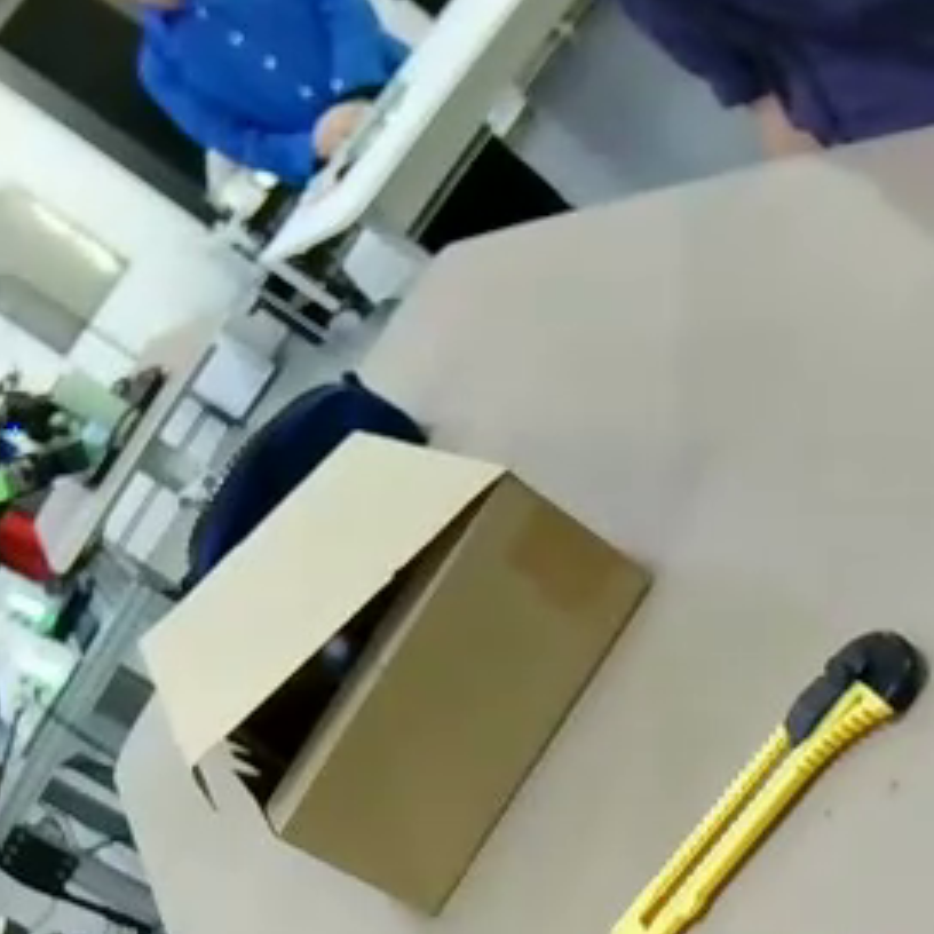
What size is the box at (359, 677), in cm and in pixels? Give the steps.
Physical span: about 17.4 cm
Edges: (266, 810), (506, 471)
Apparent span = sqrt((506 - 266)^2 + (810 - 471)^2) = 415 px
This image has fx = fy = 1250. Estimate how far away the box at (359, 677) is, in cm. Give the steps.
Distance from the camera = focal length * physical span / apparent span = 1250 * 17.4 / 415 = 52.4 cm
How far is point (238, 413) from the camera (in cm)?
588.6
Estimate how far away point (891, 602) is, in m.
0.413
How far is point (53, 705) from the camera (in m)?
2.232
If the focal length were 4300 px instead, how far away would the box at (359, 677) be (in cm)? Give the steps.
Distance from the camera = focal length * physical span / apparent span = 4300 * 17.4 / 415 = 180.3 cm
